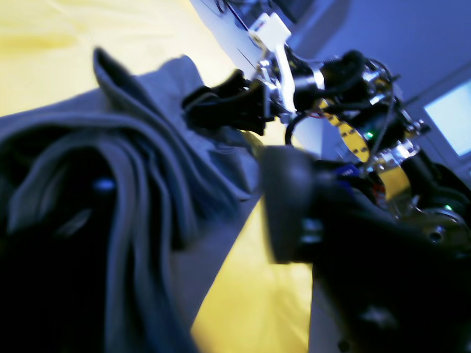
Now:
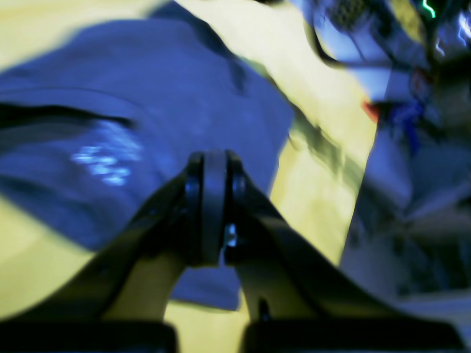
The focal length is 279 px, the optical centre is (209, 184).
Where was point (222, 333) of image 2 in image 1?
out of view
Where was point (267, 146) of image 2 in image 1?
[220, 235]
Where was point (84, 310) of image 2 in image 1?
on the gripper
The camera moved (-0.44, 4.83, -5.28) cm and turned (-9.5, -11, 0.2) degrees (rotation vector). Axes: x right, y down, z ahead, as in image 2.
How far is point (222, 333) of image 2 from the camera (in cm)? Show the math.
Match in image 1: out of view, so can't triangulate
Depth ≈ 19.9 cm
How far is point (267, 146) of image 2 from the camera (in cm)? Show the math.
Match in image 1: (220, 235)
Lens distortion: small
Without the rotation = (220, 235) rotated by (9.5, 11, -0.2) degrees = (274, 189)
Parallax in y = 189 − 146 = 43 px
Pixels from centre = 189 − 184 = 5 px
Depth = (focal length × move down − pixels from centre × move ahead) / parallax = (279 × 4.83 − 5 × (-5.28)) / 43 = (1347.57 − (-26.4)) / 43 = 1373.97 / 43 = 32.0 cm
